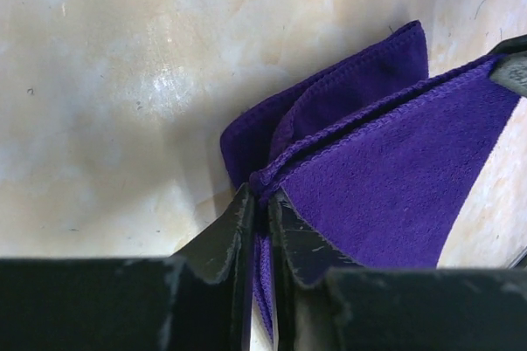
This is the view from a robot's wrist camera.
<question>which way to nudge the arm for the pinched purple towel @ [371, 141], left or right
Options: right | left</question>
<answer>right</answer>
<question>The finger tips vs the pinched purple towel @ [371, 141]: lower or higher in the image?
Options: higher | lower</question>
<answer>lower</answer>
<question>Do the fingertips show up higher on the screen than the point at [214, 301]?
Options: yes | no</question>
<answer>yes</answer>
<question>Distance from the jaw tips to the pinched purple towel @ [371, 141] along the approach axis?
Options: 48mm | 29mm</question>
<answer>29mm</answer>
